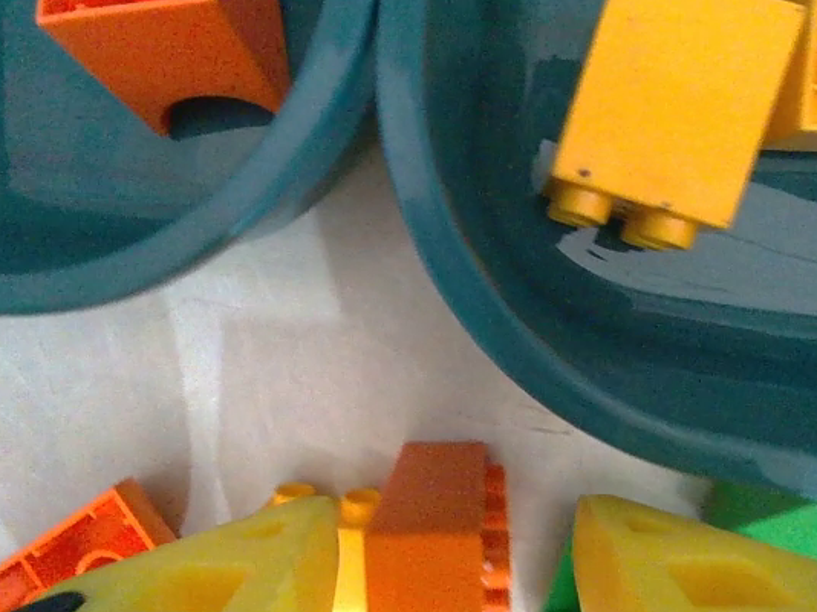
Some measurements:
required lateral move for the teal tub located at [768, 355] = Right
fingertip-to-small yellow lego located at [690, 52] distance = 85 millimeters
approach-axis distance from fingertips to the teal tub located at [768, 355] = 40 millimeters
